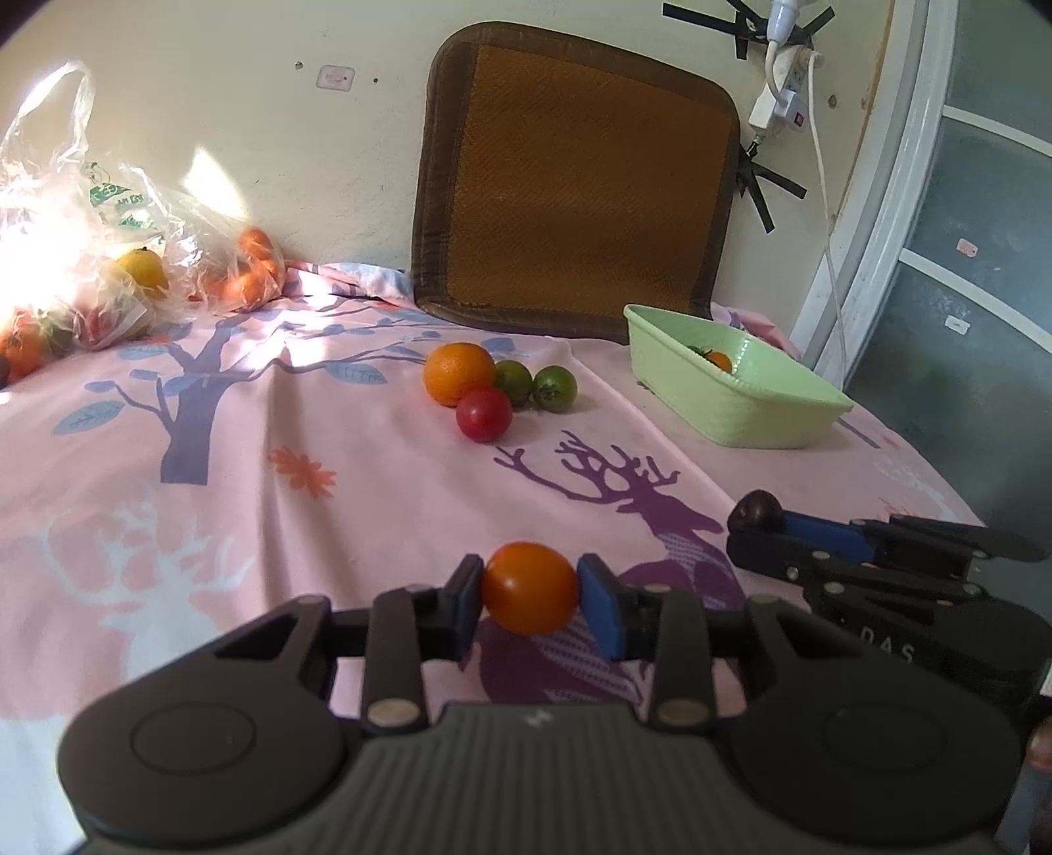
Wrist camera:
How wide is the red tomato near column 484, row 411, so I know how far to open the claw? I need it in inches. 1.2
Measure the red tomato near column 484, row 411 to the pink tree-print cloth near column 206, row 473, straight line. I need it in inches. 5.5
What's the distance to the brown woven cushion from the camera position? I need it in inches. 18.4
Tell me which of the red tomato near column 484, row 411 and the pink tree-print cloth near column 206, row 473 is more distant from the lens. red tomato
